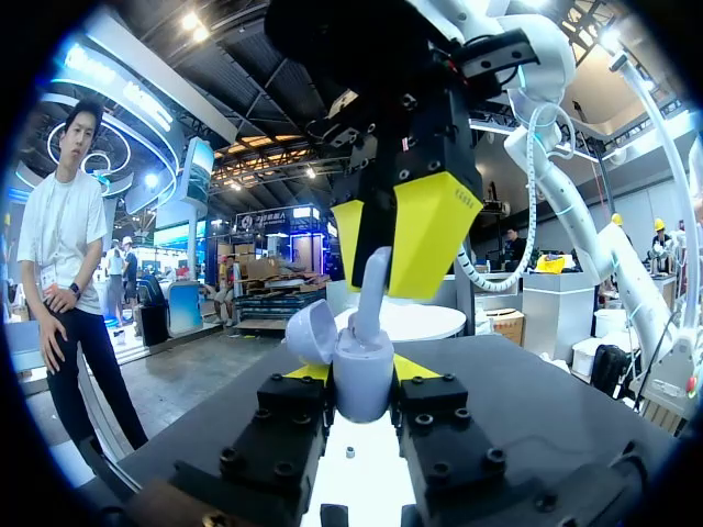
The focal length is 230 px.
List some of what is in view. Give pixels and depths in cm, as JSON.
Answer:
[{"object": "pale lilac earbud case", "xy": [364, 387], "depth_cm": 7.5}]

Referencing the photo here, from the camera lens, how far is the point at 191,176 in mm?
2302

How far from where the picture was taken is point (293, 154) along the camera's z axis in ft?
17.59

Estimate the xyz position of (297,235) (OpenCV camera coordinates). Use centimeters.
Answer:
(-154.6, -79.3, 533.5)

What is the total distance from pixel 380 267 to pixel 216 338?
3.27m

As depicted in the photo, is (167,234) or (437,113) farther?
(167,234)

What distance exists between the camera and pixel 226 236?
5.29 metres

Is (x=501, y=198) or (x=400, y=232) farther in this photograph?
(x=501, y=198)

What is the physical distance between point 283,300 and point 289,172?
4145 mm

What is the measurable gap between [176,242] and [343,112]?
16.132 feet

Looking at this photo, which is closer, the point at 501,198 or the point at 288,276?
the point at 288,276

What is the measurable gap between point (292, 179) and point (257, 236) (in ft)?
5.96

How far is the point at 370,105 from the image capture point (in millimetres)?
95

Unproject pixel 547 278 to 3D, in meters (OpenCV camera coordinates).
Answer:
(1.554, 0.080, 1.478)

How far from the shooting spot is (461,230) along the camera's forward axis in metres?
0.07

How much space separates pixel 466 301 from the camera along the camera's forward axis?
3.335 ft

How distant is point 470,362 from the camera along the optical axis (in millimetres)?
451

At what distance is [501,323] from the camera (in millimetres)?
1807
